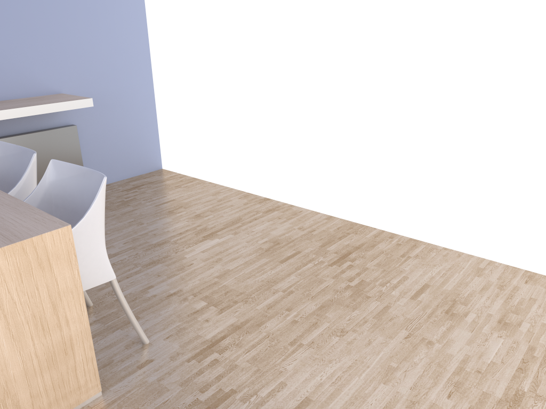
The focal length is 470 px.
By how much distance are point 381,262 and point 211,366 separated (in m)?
1.27

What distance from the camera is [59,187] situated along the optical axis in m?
2.09

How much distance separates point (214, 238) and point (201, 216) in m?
0.41

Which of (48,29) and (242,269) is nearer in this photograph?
(242,269)

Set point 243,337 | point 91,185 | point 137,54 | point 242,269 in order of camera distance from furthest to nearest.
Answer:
point 137,54 → point 242,269 → point 243,337 → point 91,185

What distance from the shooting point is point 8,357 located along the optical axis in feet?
4.95

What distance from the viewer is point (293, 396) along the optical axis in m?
1.80

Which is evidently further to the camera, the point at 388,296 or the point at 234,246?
the point at 234,246

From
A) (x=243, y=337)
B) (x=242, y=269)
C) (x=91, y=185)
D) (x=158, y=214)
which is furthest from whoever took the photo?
(x=158, y=214)

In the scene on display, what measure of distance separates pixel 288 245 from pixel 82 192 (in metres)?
1.39

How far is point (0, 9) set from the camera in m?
3.33

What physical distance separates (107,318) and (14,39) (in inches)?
92.7

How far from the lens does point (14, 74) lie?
3490 mm

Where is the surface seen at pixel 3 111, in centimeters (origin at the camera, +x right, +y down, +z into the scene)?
(-175, -60, 307)

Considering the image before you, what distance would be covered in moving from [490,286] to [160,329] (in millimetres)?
1725

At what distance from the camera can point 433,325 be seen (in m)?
2.21

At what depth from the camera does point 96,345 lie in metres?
2.11

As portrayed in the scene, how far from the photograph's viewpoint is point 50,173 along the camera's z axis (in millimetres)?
2085

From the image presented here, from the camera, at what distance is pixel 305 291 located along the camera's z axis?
98.8 inches

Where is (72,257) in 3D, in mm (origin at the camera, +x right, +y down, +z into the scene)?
(-680, 180, 1606)

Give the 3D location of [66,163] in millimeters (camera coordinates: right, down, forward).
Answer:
(-899, -180, 2063)

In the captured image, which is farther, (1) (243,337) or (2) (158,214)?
(2) (158,214)

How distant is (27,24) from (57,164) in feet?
6.62
